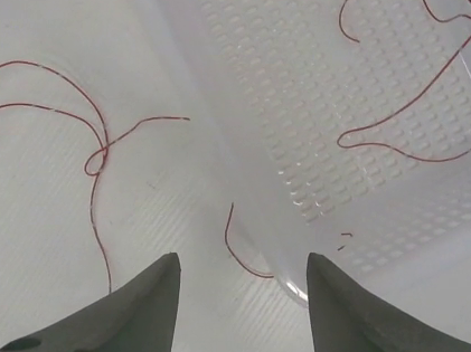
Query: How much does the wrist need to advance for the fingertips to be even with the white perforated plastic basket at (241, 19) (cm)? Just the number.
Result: 27.2
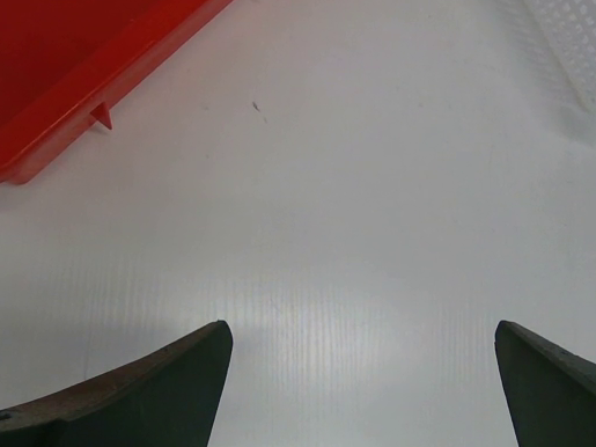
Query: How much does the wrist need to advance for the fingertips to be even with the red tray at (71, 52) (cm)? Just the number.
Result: 19.2
